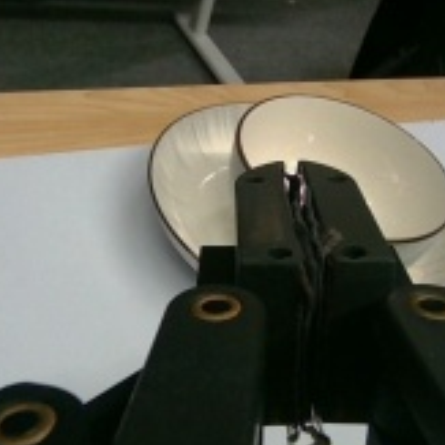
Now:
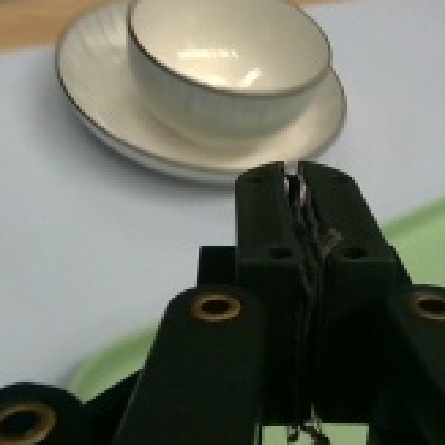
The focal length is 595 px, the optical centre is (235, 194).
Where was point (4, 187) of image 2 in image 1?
[78, 308]
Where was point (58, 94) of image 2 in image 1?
[146, 207]
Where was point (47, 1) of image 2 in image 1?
[134, 95]
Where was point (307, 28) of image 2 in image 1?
[424, 161]
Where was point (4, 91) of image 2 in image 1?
[86, 194]
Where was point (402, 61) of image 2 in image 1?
out of view
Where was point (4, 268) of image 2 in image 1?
hidden
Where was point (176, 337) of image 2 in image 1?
on the gripper
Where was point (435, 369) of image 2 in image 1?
on the gripper
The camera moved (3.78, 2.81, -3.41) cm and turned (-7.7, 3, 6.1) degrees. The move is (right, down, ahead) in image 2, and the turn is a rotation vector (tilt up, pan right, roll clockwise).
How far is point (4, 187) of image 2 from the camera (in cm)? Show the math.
Same point in image 1: (78, 308)
Lens distortion: small
Without the rotation = (78, 308) rotated by (7.7, -3, -6.1) degrees = (56, 245)
Shift in y = 245 − 187 = 58 px
Pixels from centre = 245 − 194 = 51 px
Depth = (focal length × move down − pixels from centre × move ahead) ÷ shift = (595 × 2.81 − 51 × (-3.41)) ÷ 58 = (1671.95 − (-173.91)) ÷ 58 = 1845.86 ÷ 58 = 31.8 cm
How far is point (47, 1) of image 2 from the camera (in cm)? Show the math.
Same point in image 1: (134, 95)
Lens distortion: small
Without the rotation = (134, 95) rotated by (7.7, -3, -6.1) degrees = (83, 23)
Shift in x = 83 − 47 = 36 px
Pixels from centre = 83 − 235 = -152 px
Depth = (focal length × move right − pixels from centre × move ahead) ÷ shift = (595 × 3.78 − (-152) × (-3.41)) ÷ 36 = (2249.1 − 518.32) ÷ 36 = 1730.78 ÷ 36 = 48.1 cm
